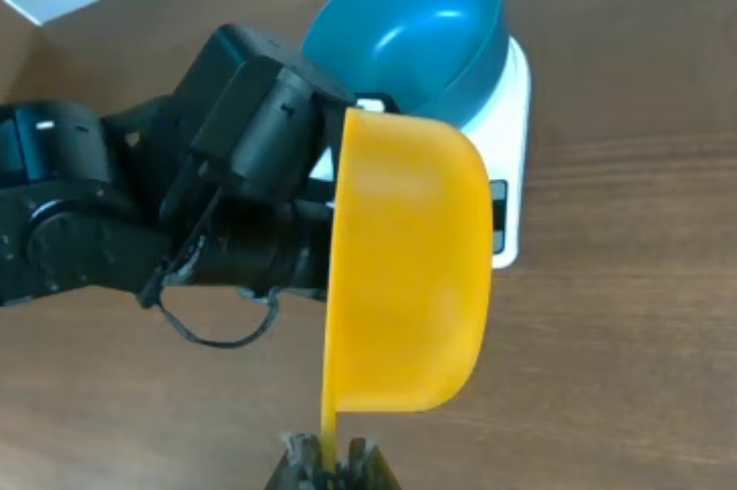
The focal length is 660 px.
(1) Check the length of the yellow scoop. (in cm) Digits only.
Solution: 4.9
